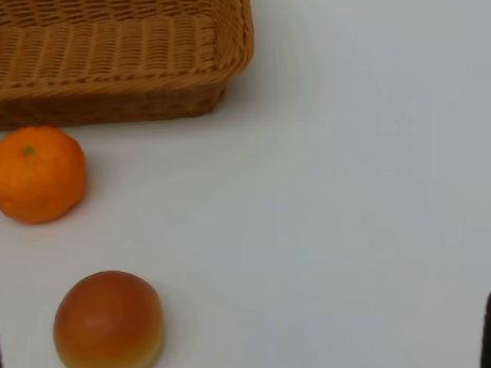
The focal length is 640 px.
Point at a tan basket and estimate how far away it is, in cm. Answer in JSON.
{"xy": [70, 40], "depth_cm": 58.5}
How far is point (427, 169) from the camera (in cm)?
46.6
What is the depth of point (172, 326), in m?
0.401
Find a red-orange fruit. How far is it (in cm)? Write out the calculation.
Pixel: (108, 324)
Edges: (54, 327), (164, 327)
Size in the image = 164 - 54 = 110 px
Physical size ≈ 6.2 cm
Depth = focal length * physical size / size in the image = 640 * 6.2 / 110 = 36.1 cm
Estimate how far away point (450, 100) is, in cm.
51.1
